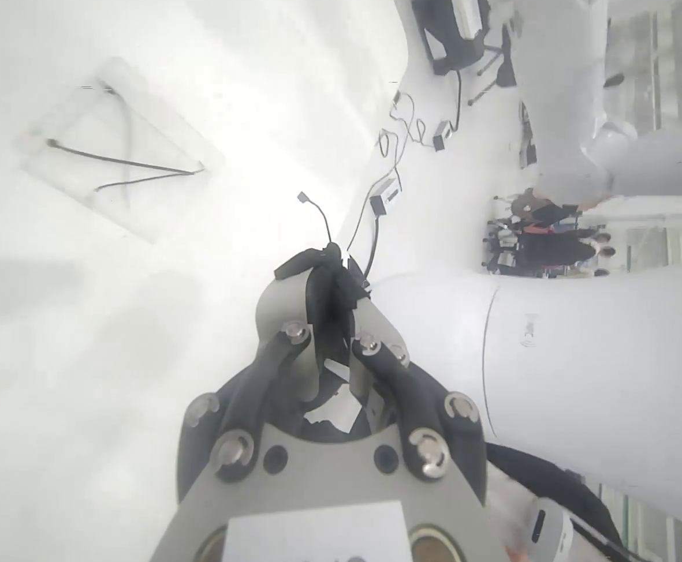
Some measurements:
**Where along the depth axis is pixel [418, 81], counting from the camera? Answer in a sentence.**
The z-distance from the camera to pixel [418, 81] is 6.1 ft.

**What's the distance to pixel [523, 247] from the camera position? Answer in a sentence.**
The estimated depth of pixel [523, 247] from the camera is 10.7 ft.

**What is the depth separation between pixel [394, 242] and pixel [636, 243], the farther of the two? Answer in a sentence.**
Along the optical axis, pixel [636, 243] is offset behind pixel [394, 242] by 5.0 ft.

